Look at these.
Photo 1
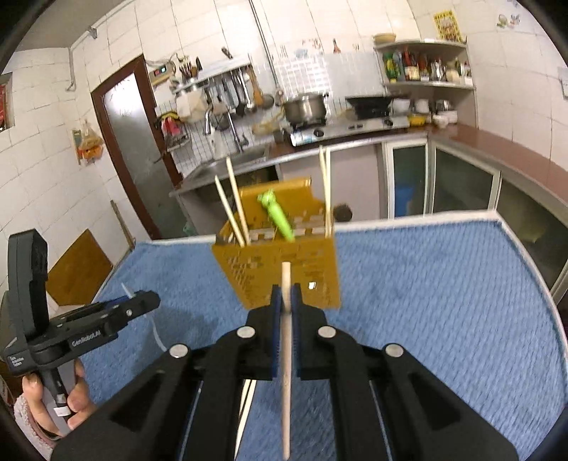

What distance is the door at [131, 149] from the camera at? 146.9cm
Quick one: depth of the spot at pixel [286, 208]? 30.4cm
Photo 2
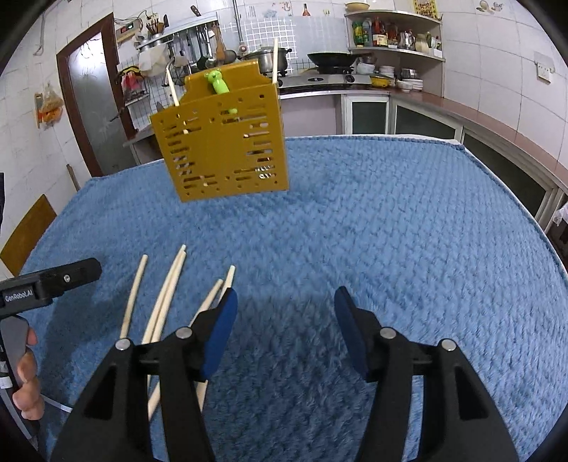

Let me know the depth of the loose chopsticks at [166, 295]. 16.4cm
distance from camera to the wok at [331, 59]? 96.8cm
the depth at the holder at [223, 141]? 22.4cm
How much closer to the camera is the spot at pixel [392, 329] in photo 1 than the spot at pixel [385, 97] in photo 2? 75.7cm
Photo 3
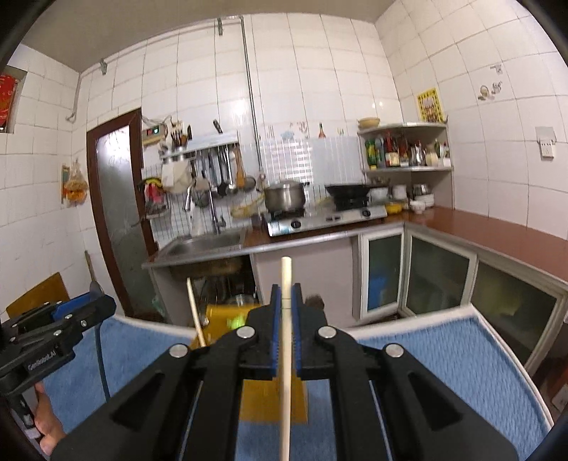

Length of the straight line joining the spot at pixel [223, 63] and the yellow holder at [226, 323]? 187.0cm
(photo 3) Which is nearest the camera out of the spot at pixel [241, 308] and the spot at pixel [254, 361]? The spot at pixel [254, 361]
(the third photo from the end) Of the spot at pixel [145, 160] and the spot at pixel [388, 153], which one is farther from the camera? The spot at pixel [145, 160]
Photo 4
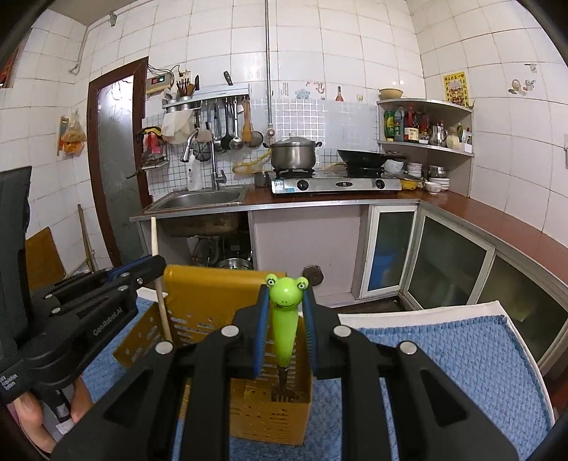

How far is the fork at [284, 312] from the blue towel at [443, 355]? 29.3cm
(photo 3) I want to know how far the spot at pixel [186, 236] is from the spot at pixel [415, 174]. 196.8cm
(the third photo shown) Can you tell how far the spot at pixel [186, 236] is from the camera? 152.0cm
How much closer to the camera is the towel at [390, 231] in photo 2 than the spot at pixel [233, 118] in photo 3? 124.5cm
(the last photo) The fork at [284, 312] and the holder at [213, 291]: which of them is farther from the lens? The holder
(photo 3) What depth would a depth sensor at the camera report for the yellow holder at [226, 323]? 26.4cm
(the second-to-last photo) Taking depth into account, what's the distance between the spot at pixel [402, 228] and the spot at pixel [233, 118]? 139.8cm
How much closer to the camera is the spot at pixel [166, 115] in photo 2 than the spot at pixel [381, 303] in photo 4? 108.1cm
